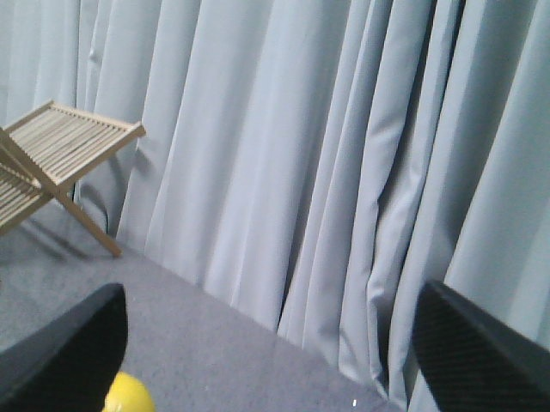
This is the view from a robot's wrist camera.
The lemon located at (130, 394) left of the gripper?
yes
remaining TCP advance to the lemon located at (130, 394)? Give it in mm. A rough figure will do. Say it as you would aloud.
one hundred sixty-nine millimetres
wrist cam: the lemon located at (130, 394) above or below the jaws' center line, how far
Give it in mm. A rough figure will do. Say it as you would aloud.
down by two hundred millimetres
